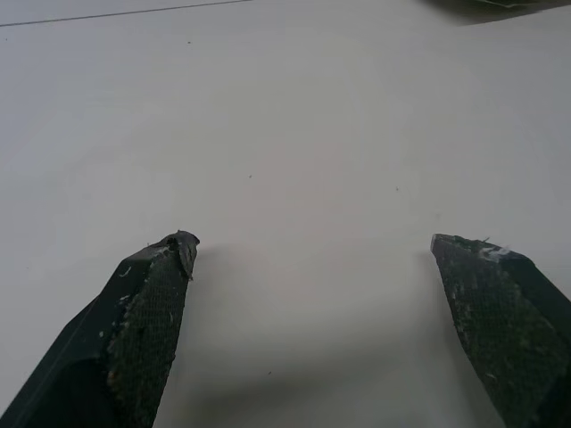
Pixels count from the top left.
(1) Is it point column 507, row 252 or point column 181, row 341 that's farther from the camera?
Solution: point column 181, row 341
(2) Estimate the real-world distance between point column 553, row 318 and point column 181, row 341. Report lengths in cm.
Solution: 8.6 centimetres
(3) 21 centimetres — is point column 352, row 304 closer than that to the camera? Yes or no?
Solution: yes
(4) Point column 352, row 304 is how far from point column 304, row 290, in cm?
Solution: 1.5 centimetres
